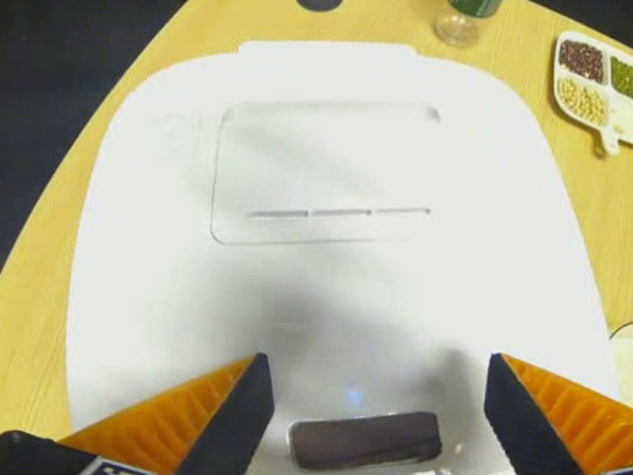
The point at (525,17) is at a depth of 46.1cm.
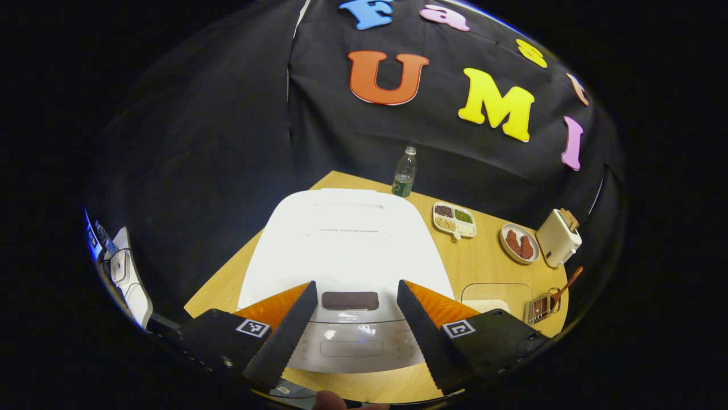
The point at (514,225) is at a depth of 50.3cm.
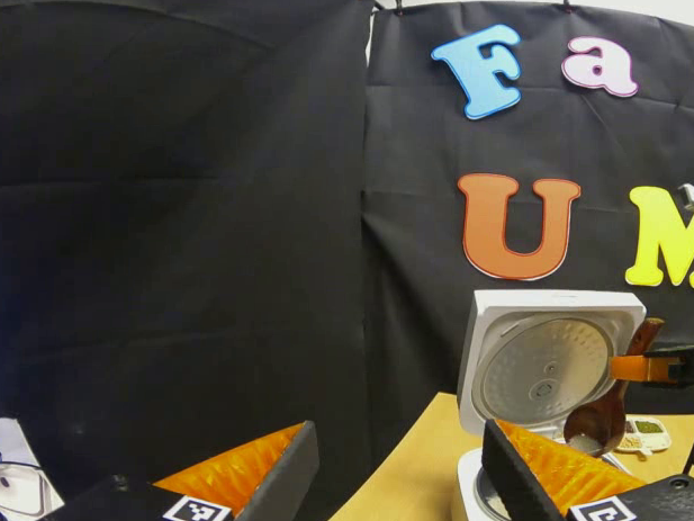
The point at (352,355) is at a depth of 94.5cm.
